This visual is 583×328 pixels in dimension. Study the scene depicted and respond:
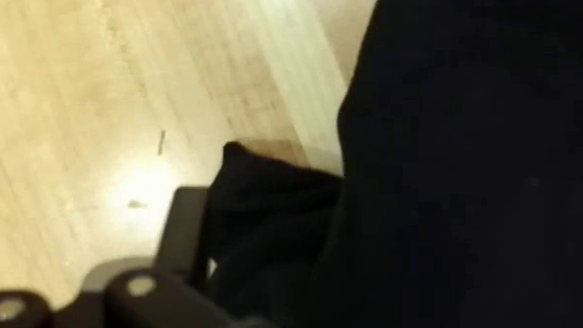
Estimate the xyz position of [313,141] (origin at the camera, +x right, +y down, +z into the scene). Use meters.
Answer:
(0.009, -0.009, 0.292)

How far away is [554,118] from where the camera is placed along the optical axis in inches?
9.01

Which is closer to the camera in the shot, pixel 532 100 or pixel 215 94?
pixel 532 100

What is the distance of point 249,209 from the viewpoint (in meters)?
0.290

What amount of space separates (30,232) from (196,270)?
0.730ft

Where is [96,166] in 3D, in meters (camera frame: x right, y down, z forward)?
(-0.085, 0.001, 0.313)

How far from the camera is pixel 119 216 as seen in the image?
315 mm

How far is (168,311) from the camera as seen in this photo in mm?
107

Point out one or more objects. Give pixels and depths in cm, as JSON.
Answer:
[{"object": "black cloth garment", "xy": [483, 110], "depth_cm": 23.4}]

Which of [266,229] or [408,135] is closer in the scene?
[408,135]

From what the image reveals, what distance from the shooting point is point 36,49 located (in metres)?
0.310

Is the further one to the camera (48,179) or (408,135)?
(48,179)

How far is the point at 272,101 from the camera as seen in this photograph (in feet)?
0.959

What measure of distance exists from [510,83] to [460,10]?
0.029 m

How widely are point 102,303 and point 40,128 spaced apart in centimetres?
22.2

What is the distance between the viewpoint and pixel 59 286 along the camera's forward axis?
1.067 feet

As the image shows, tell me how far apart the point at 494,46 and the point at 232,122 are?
11.3cm

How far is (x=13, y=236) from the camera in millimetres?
326
